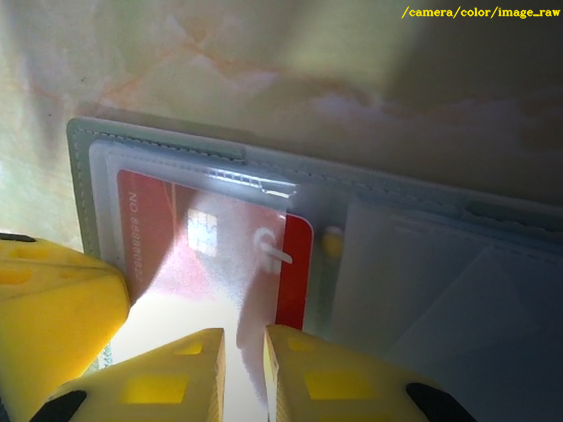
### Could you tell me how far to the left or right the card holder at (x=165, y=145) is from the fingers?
In the left-right direction, the card holder at (x=165, y=145) is displaced from the claw by 0.8 inches to the left.

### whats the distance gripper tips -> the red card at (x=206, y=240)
From the end effector fingertips to the red card at (x=206, y=240) it is 1.0 inches.

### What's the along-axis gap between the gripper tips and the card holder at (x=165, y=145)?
Measured along the approach axis, the fingertips are short of the card holder at (x=165, y=145) by 1.1 inches.

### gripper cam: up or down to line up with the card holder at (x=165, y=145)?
To face the card holder at (x=165, y=145) head-on, the arm should shift in its camera frame up.

